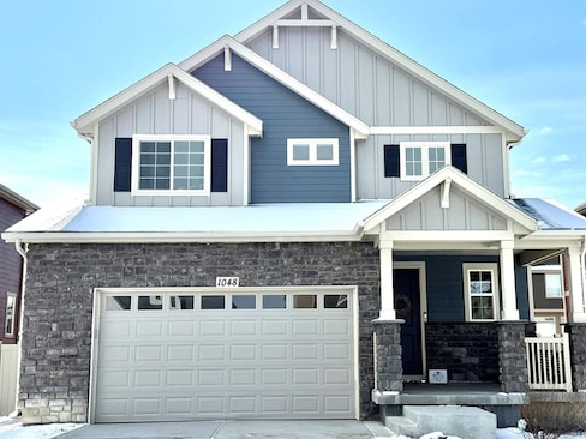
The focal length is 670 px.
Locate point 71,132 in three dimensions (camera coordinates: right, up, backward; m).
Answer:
(-4.46, 1.75, -13.70)

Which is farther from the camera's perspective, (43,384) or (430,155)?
(430,155)

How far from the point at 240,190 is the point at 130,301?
300cm

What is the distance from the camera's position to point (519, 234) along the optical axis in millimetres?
10861

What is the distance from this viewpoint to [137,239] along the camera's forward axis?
1149 centimetres

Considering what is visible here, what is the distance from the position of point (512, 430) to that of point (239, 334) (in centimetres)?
465

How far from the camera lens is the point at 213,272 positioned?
11.6 metres

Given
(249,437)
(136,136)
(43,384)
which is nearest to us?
(249,437)

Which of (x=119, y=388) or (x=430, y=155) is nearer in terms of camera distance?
(x=119, y=388)

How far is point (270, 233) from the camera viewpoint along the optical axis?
11312 millimetres

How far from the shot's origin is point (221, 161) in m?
13.1

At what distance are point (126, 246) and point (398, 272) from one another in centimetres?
548

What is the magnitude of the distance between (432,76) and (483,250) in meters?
4.10

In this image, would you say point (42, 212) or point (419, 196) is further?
point (42, 212)

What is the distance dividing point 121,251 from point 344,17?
23.1 ft

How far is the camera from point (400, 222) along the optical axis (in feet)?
35.4

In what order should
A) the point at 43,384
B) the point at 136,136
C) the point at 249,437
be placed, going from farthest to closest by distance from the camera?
the point at 136,136, the point at 43,384, the point at 249,437

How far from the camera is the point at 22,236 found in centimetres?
1137

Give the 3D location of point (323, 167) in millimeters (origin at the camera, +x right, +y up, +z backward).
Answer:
(622, 1056, -13535)

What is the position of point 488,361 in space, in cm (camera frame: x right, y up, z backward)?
(383, -279, -1299)

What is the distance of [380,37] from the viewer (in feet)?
47.4

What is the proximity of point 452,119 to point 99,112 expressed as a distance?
7188mm

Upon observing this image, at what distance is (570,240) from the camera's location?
455 inches
